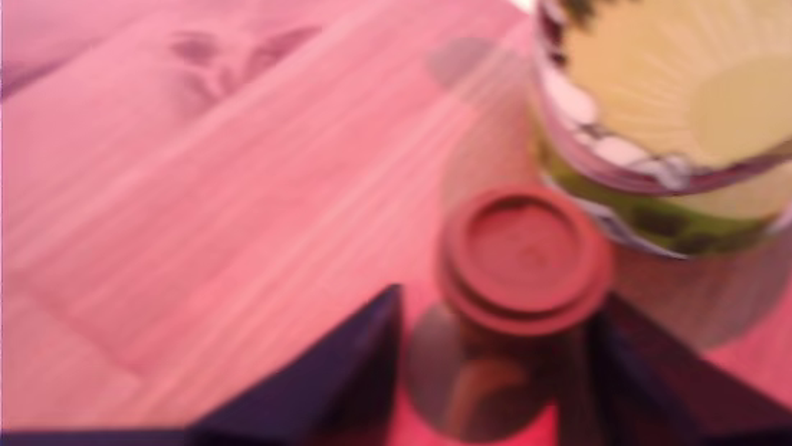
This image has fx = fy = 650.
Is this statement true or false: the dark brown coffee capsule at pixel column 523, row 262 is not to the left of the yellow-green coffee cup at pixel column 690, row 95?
False.
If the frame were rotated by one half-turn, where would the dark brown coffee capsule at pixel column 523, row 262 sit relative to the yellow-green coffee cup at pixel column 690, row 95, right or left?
Right.
